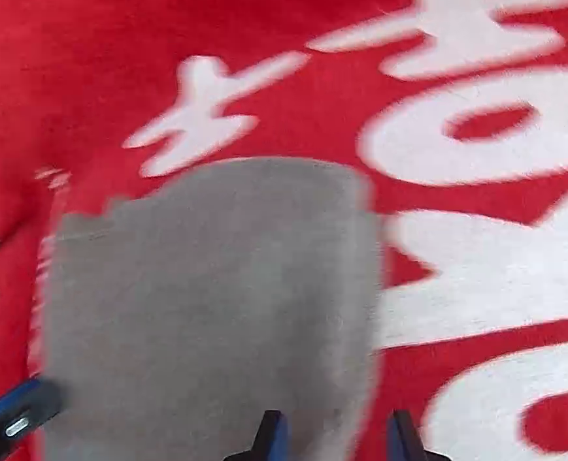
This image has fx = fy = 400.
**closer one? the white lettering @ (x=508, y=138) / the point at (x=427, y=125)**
white lettering @ (x=508, y=138)

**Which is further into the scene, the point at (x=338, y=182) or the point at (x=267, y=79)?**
point at (x=267, y=79)

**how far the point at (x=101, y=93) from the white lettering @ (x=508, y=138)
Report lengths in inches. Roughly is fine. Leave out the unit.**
12

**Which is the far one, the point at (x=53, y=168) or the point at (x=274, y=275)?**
point at (x=53, y=168)

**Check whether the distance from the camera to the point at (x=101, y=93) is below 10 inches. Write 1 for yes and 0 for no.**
0

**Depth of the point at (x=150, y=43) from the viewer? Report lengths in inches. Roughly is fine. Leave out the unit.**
11

